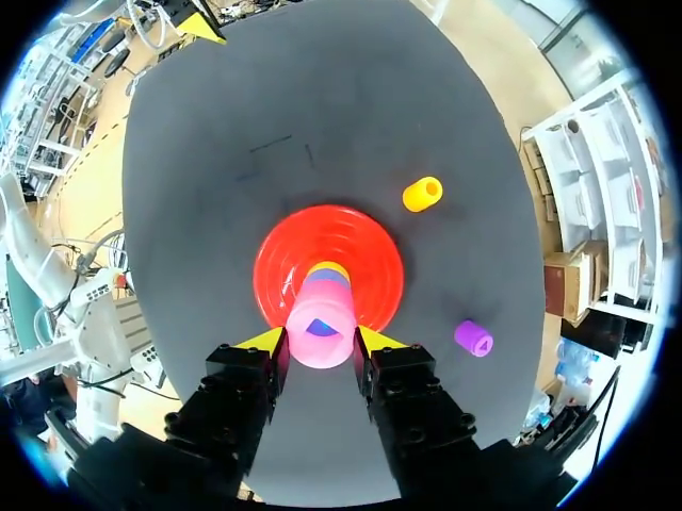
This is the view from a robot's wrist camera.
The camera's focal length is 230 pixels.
Pixel (301, 347) and pixel (443, 365): which one is nearer to the camera?
pixel (301, 347)

For this image, determine the depth of pixel (222, 278). Report lengths in millimetres.
266 millimeters or so.

Quick one: depth of pixel (217, 169) in millimetres?
Roughly 261 millimeters from the viewpoint.

does the camera sit more than 600 millimeters from pixel (179, 214)
(Y/N)
N

Range to pixel (484, 89) in millimetres?
That's 233 millimeters.

What's the camera depth reading for pixel (425, 213) in millimetres?
Around 251 millimeters.

